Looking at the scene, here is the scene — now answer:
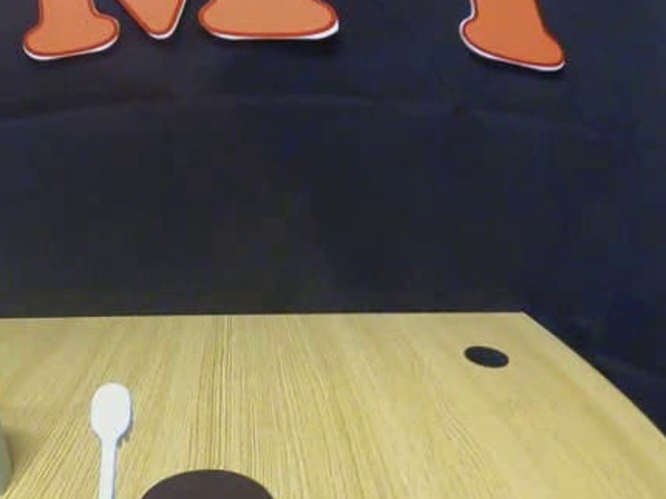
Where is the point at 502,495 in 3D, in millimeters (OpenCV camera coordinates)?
(147, 179, 312)

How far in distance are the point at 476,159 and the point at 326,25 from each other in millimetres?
241

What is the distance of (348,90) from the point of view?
56.2cm

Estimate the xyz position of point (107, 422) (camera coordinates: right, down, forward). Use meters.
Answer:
(-0.077, 0.069, 0.151)

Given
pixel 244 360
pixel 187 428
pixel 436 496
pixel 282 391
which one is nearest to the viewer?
pixel 436 496

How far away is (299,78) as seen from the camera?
55.3 cm

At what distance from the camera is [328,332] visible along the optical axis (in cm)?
59.9

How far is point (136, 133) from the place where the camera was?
22.03 inches

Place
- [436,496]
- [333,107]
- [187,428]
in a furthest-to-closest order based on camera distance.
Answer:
1. [333,107]
2. [187,428]
3. [436,496]

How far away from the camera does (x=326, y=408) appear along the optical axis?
418 mm

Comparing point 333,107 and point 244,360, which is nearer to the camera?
point 244,360

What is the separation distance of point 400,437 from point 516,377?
0.639 ft

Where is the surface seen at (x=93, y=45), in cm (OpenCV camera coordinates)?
(-25.0, -29.6, 51.3)

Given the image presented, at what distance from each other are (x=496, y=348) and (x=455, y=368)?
0.090 meters

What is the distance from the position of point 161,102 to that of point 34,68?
6.84 inches

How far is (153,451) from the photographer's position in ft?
1.066

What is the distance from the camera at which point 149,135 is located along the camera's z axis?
1.842ft

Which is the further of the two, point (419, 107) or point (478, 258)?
point (478, 258)

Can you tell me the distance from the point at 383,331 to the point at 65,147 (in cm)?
47.2

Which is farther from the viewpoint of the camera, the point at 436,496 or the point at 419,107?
the point at 419,107

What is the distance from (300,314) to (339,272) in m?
0.083

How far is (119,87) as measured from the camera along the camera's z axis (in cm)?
53.7

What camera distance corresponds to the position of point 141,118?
553 millimetres
